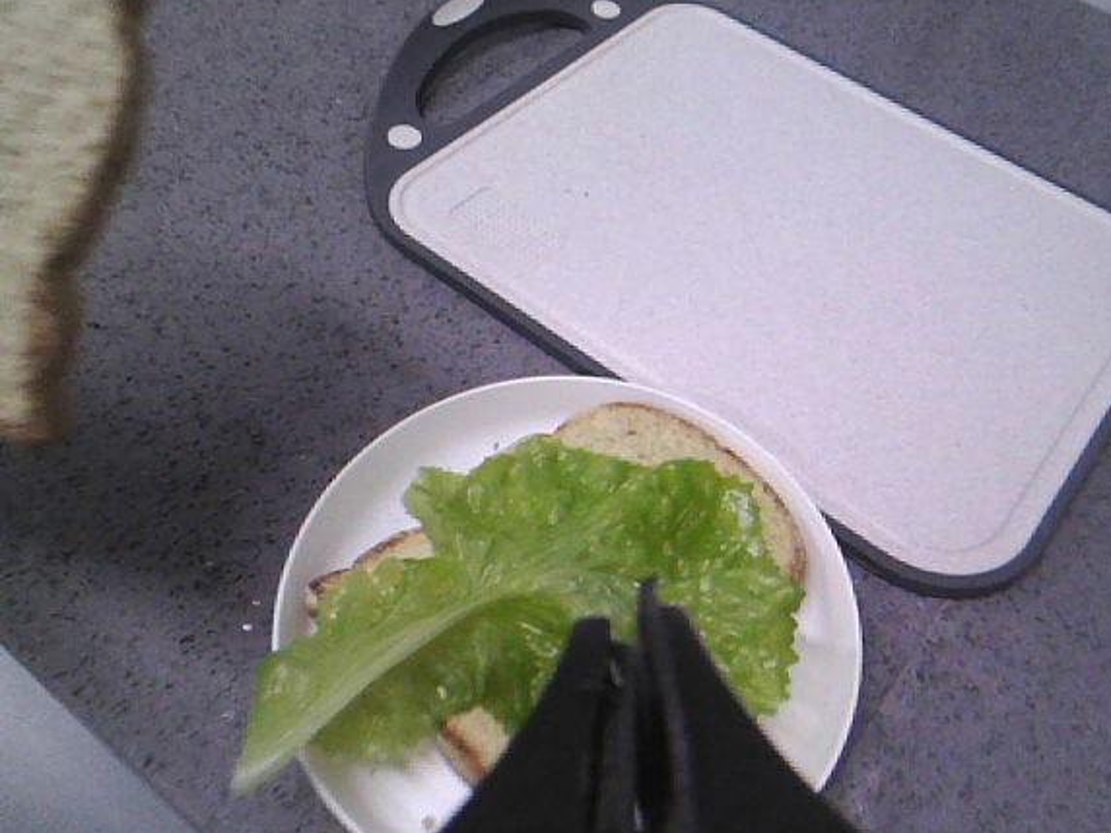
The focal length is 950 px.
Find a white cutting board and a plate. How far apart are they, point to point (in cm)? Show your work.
White cutting board: pixel (744, 233), depth ≈ 42.9 cm
Plate: pixel (391, 806), depth ≈ 27.5 cm
Difference in the image plane ≈ 23.0 cm
Depth difference = 42.9 − 27.5 = 15.4 cm
Total distance = √(difference in the image plane² + depth difference²) = √(23.0² + 15.4²) = 27.7 cm
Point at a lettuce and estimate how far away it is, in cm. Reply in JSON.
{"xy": [550, 534], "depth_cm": 29.1}
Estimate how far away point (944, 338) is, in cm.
40.2
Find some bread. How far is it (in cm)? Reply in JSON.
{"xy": [641, 433], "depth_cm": 33.8}
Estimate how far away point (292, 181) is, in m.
0.431
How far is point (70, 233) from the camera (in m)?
0.202
